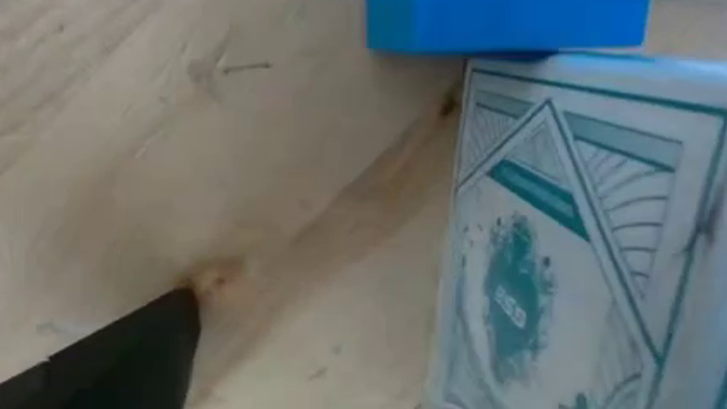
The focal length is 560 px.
pixel (73, 181) depth	3.5 inches
Euclidean pixel (128, 200)–pixel (73, 181)	0.4 inches
pixel (583, 42) to pixel (451, 303) straight line	2.0 inches
sensor-to-pixel (128, 200) distance	3.6 inches
depth at pixel (344, 169)	3.8 inches
